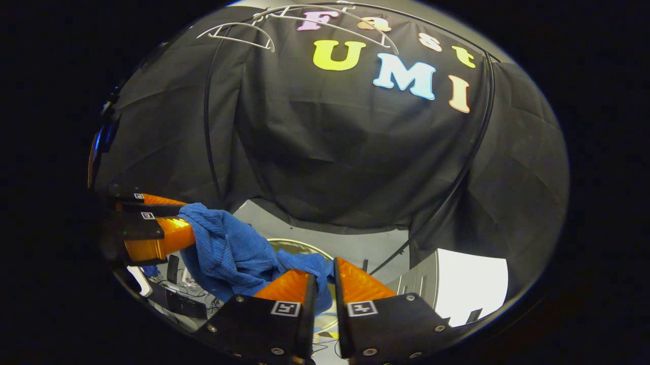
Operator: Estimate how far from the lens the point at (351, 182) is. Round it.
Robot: Approx. 39 inches.
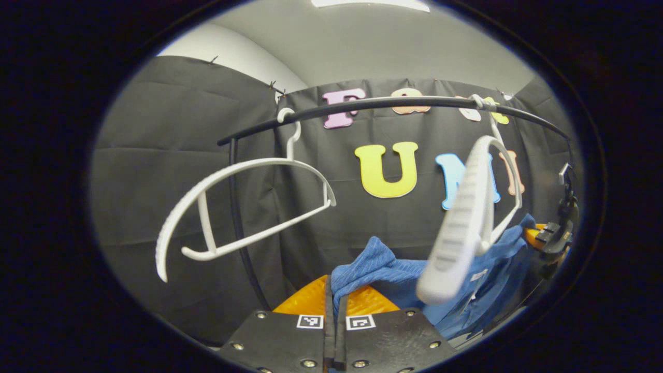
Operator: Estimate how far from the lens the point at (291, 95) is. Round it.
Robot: Approx. 41 inches.
